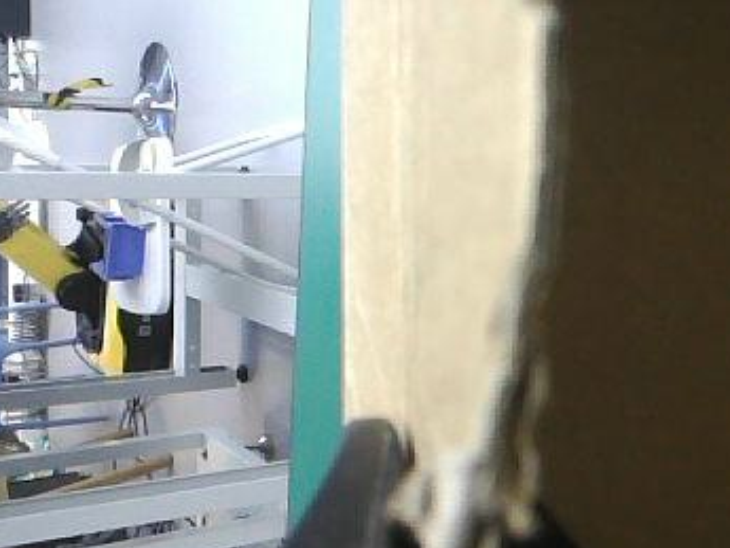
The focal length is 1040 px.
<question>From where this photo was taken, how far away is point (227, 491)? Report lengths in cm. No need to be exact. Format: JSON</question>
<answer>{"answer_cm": 147}</answer>
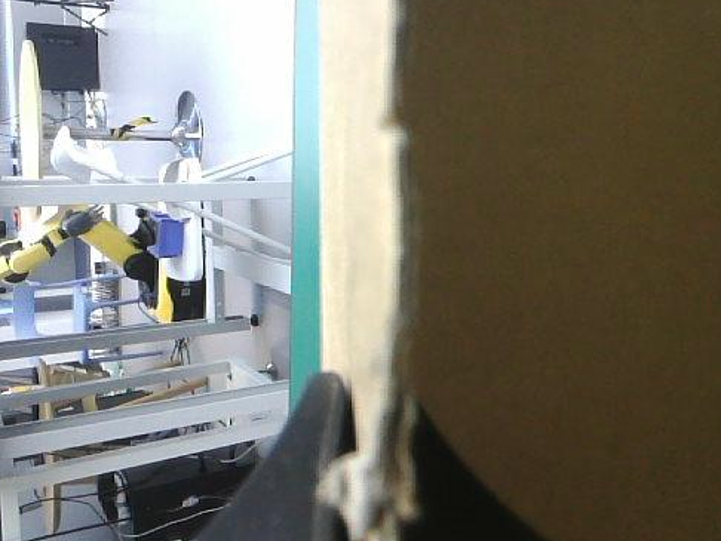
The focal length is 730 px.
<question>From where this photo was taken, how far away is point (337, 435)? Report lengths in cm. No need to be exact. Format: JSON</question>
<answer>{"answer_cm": 10}</answer>
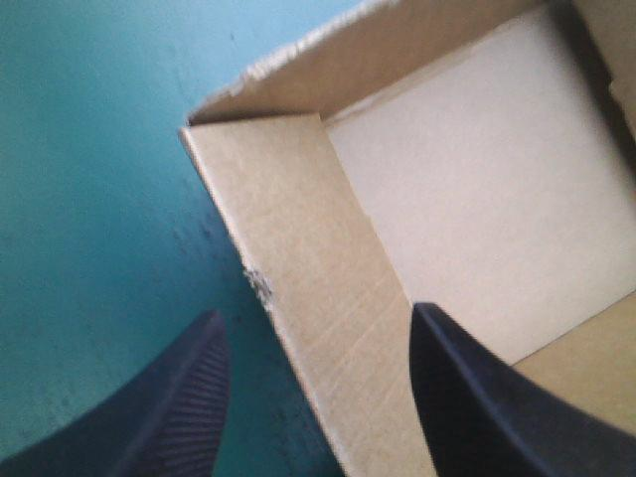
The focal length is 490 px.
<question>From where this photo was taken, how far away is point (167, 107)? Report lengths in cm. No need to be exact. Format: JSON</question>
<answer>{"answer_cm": 29}</answer>
